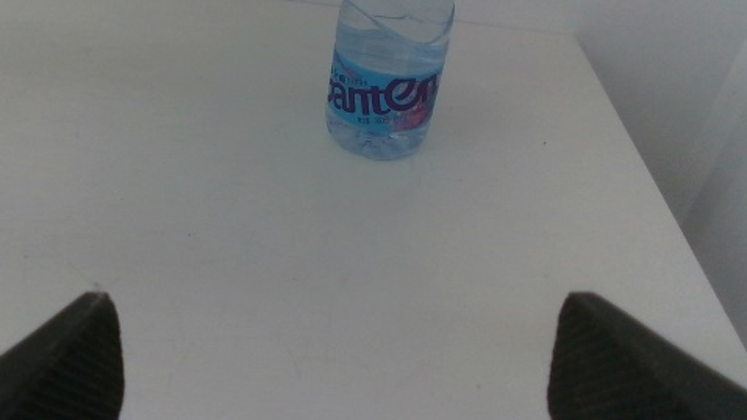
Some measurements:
Left or right of the gripper: the bottle located at (396, 14)?
Answer:
Right
which way in the cam pic up or down so the jaws face the bottle located at (396, 14)
Answer:
Up
Tell me how much farther the gripper must advance to line up with the bottle located at (396, 14). Roughly is fine.
Answer:
Roughly 29 cm
